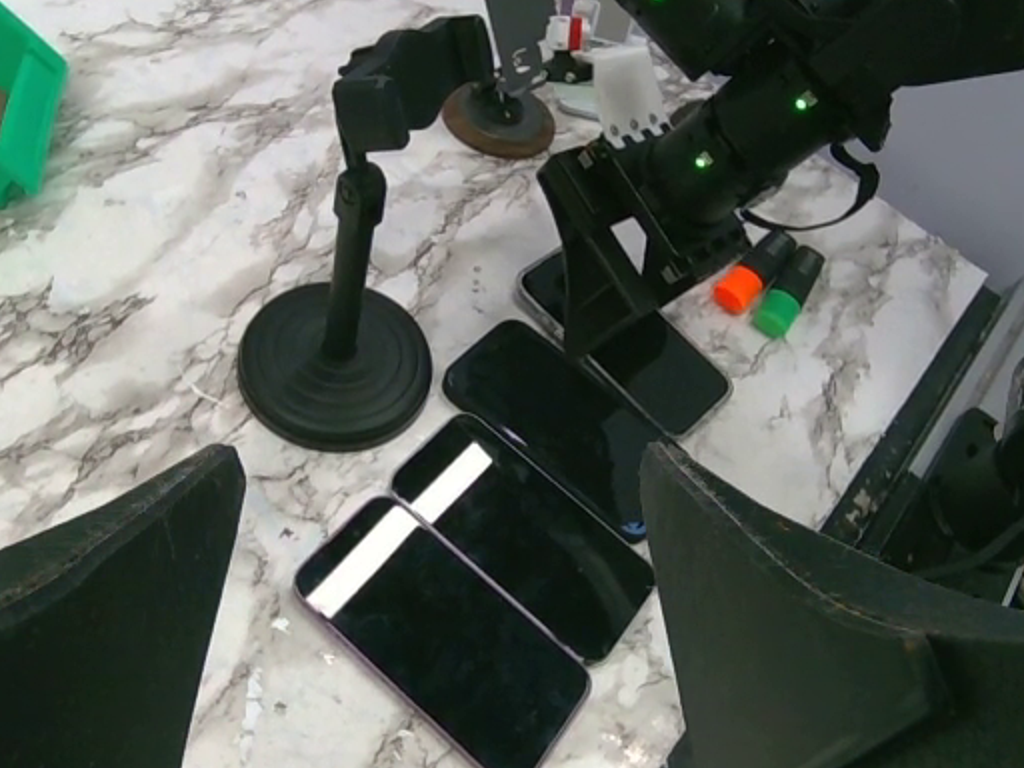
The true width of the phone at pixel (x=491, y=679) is 6.7 centimeters.
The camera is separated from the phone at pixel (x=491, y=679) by 37.5 centimeters.
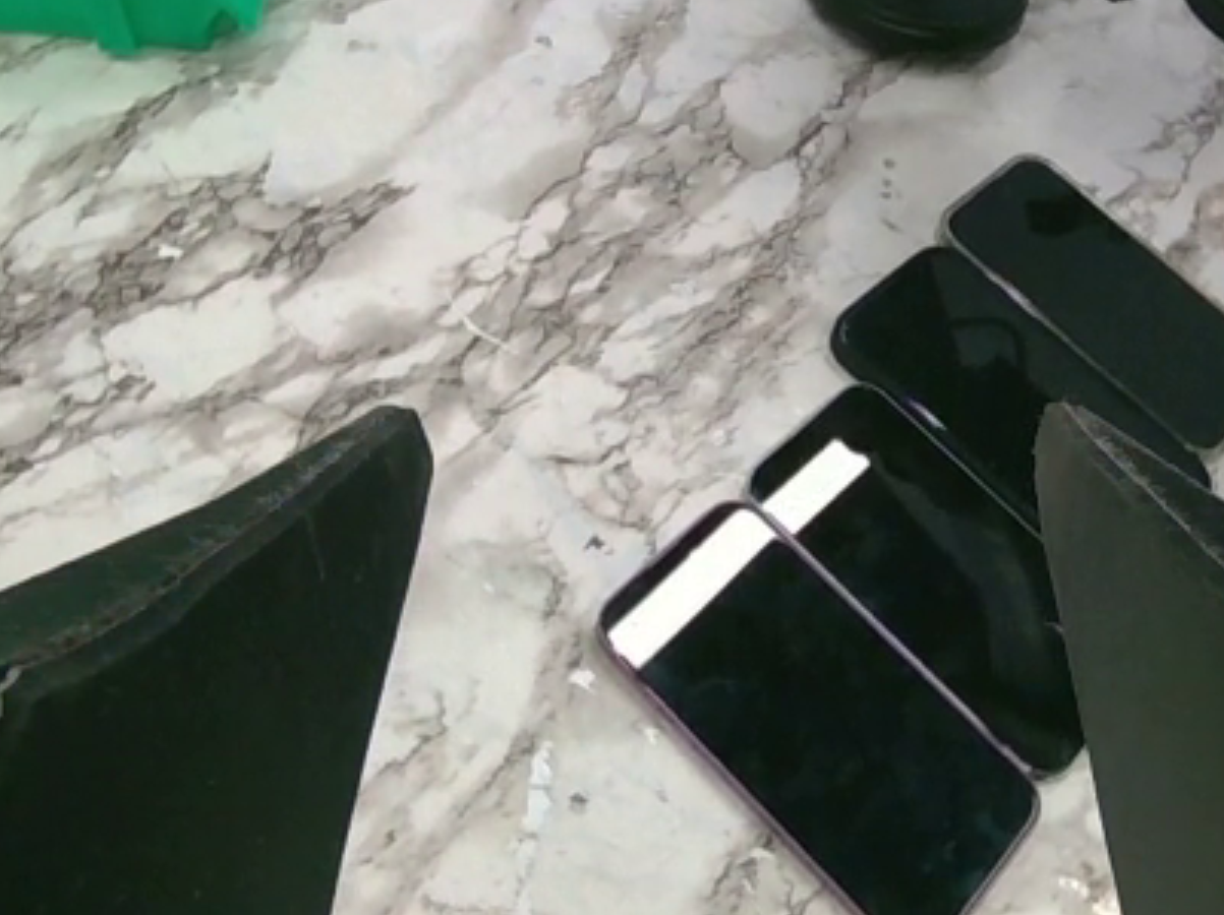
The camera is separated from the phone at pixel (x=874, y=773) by 37.8 centimeters.
